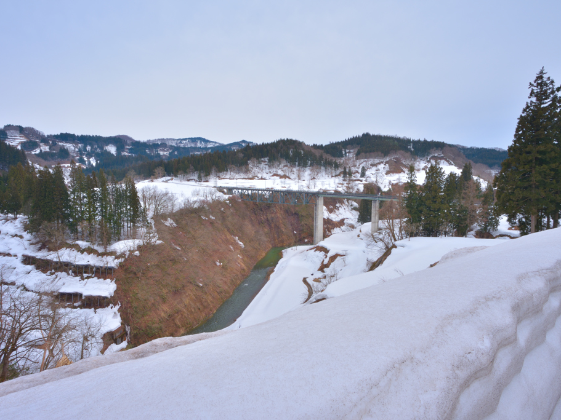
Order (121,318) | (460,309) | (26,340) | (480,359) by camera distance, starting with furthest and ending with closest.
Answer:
(121,318) > (26,340) > (460,309) > (480,359)

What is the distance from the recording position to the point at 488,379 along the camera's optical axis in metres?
2.54

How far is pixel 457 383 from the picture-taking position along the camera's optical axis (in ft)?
7.46

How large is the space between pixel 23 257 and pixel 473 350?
4067 cm

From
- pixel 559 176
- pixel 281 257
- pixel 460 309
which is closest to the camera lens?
pixel 460 309

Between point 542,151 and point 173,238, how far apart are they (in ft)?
141

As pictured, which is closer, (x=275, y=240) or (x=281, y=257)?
(x=281, y=257)

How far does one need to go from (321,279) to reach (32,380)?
26281mm

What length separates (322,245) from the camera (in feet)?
137

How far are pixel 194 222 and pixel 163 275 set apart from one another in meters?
16.5

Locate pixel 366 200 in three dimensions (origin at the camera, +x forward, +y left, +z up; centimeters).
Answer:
(7611, -2570, 275)

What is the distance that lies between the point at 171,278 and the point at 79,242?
12.6m

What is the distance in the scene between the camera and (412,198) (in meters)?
33.1

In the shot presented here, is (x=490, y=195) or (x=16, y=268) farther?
(x=490, y=195)

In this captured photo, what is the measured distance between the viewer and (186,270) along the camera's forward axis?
3416 cm

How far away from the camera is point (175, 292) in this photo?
98.6ft

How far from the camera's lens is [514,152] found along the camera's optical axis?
20.2 metres

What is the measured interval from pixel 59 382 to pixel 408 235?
3307 cm

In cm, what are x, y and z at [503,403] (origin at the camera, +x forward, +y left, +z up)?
(253, -220, -191)

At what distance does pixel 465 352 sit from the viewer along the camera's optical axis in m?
2.57

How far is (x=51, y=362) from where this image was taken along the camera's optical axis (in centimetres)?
1412

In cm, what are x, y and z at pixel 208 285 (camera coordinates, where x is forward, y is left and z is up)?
(3381, 1002, -1045)

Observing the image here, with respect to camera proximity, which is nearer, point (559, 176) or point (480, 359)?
point (480, 359)
